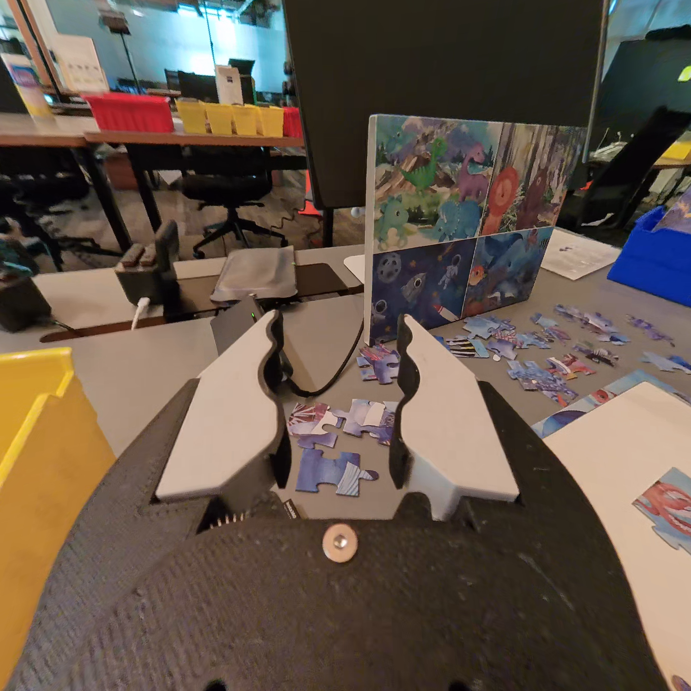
**i need the depth for point (687, 39)
Give it in millimeters. Format: JSON**
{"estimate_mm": 3790}

**Depth to point (107, 619), please. Give it in millimeters. Format: JSON**
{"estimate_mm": 42}

**Which one is more distant from the lens: point (514, 437) or point (27, 202)? Format: JSON**
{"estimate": "point (27, 202)"}

**Distance of point (514, 437) relative to point (687, 39) in millimeters? Format: JSON**
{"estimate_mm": 7050}

**How much depth separates point (550, 141) from point (631, 327) in millimeters? Format: JSON**
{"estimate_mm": 91}

**Guess how far point (214, 11) is from the lens. Give it in millimeters. Format: JSON**
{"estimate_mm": 4559}

